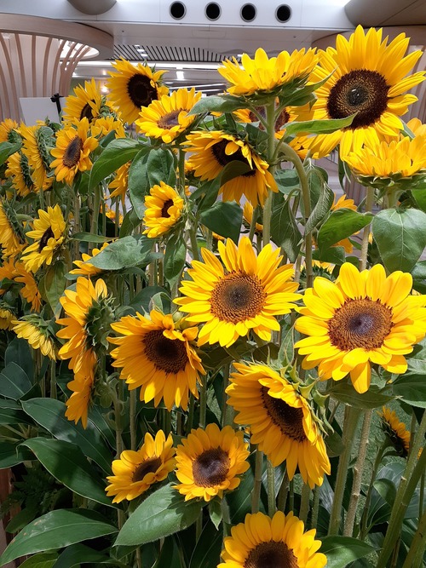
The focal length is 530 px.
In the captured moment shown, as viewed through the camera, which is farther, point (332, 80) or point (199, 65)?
point (199, 65)

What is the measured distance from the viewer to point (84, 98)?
0.78 meters

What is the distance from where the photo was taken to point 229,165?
1.25 ft

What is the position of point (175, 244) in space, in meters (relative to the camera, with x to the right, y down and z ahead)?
(-0.03, -0.03, 0.41)

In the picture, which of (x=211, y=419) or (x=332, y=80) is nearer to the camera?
(x=332, y=80)

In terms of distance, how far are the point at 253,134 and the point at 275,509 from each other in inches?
11.6

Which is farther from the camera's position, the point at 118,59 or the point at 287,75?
the point at 118,59

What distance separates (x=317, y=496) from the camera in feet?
1.69

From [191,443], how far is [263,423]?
0.34 ft

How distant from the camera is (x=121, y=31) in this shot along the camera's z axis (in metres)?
2.73

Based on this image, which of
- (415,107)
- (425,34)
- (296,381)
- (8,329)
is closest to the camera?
(296,381)

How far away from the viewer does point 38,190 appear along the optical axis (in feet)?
2.52

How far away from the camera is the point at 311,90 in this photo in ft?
1.14

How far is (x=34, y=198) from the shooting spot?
0.87 m

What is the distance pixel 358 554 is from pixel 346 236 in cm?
25

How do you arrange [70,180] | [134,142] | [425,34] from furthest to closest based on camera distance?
[425,34] > [70,180] > [134,142]

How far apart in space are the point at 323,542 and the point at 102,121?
533 millimetres

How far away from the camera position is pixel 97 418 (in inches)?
29.2

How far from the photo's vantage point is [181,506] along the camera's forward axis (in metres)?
0.41

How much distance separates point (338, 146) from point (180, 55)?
192 inches

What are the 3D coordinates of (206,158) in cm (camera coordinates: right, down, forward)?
(0, -10, 41)

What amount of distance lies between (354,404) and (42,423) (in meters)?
0.45

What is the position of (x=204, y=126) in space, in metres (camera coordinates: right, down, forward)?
(-0.01, -0.14, 0.48)
